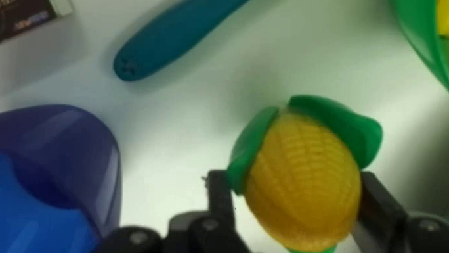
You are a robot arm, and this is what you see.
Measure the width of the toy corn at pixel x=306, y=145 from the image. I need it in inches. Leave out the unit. 1.8
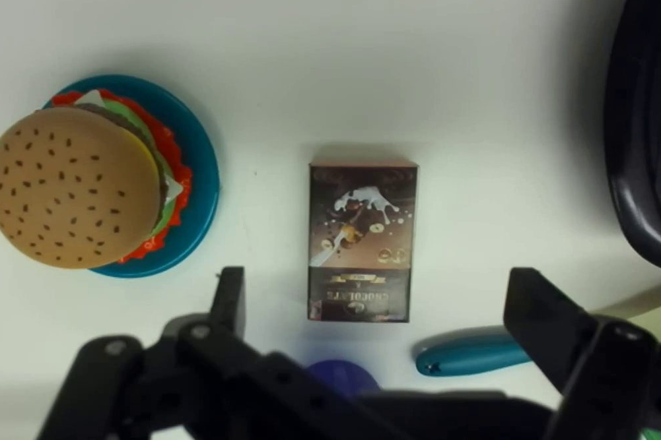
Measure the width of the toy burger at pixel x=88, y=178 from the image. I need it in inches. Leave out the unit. 3.1
